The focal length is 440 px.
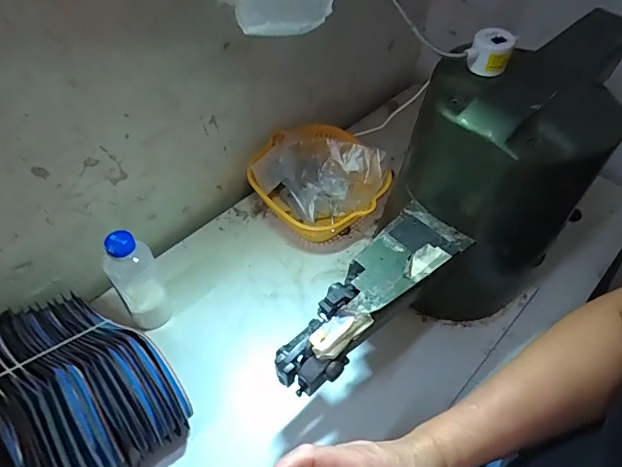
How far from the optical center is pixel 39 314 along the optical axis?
0.55m

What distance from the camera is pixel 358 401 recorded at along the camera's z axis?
1.903 feet

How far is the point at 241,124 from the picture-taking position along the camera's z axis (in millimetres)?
708

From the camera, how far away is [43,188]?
503 millimetres

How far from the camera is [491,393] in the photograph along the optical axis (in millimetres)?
376

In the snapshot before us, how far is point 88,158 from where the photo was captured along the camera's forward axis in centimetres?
52.5

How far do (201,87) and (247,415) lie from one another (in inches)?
16.93

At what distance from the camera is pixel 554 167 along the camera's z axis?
1.388ft

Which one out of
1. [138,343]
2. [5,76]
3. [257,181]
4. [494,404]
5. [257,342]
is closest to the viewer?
[494,404]

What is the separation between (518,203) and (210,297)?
16.99 inches

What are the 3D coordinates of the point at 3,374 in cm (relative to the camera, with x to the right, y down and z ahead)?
(-32.3, 14.8, 46.3)

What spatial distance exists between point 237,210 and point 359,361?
323 millimetres

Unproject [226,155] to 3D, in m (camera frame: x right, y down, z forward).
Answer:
(-0.133, -0.124, 0.697)

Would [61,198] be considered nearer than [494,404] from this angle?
No

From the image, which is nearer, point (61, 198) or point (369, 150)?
point (61, 198)

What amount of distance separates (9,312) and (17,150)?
21.5 centimetres

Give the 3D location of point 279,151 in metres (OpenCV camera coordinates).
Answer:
(-0.051, -0.132, 0.706)

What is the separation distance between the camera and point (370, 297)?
45.7cm

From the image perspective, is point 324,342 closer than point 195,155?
Yes

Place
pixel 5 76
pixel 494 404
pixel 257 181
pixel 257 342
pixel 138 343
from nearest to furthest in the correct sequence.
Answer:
pixel 494 404
pixel 5 76
pixel 138 343
pixel 257 342
pixel 257 181

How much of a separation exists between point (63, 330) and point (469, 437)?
46.0 cm

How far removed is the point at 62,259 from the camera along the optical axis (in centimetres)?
58.3

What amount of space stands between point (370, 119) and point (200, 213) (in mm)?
399
